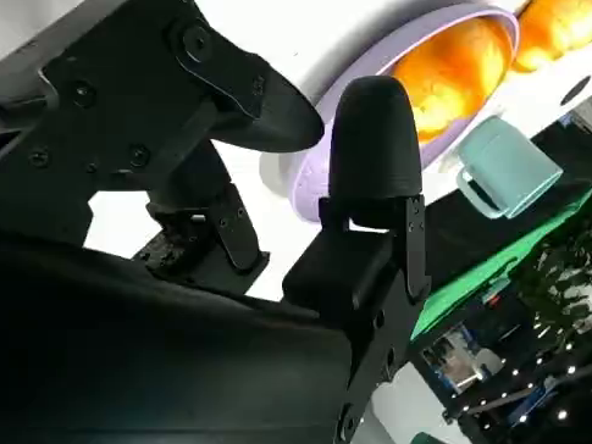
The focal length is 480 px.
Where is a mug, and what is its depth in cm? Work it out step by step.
Position in the image: (508, 166)
Edge pixels: (469, 200), (530, 140)
Size in pixels = √((530 - 469)² + (200 - 140)²) = 86 px
True size ≈ 9.2 cm
Depth = focal length · true size / size in pixels = 480 · 9.2 / 86 = 51.3 cm
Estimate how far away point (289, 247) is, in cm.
44.6
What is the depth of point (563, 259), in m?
3.768
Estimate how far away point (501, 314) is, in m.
3.814
